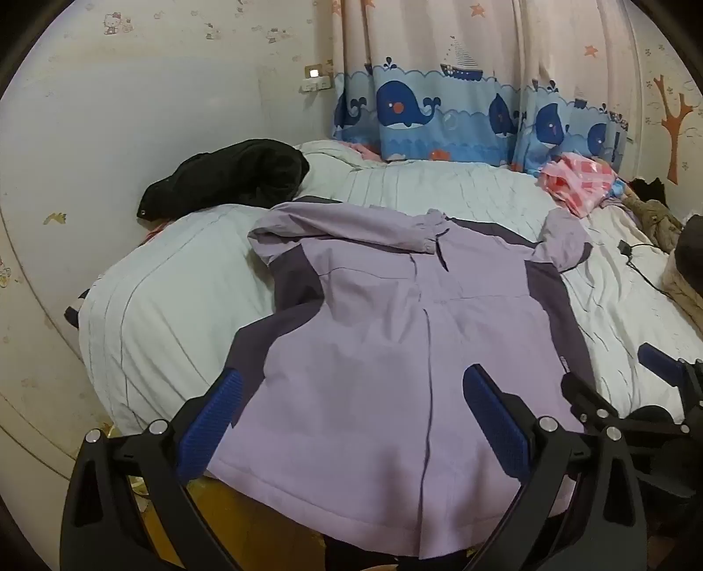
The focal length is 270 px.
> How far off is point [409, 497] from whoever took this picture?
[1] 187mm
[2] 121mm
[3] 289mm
[1] 187mm
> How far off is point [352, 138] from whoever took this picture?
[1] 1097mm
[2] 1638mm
[1] 1097mm
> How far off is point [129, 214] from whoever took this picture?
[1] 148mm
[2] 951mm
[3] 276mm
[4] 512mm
[4] 512mm
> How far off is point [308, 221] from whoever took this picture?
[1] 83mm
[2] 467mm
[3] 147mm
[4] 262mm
[2] 467mm
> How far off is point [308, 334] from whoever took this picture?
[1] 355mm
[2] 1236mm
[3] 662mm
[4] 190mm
[1] 355mm
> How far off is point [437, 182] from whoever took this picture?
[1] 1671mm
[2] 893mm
[2] 893mm
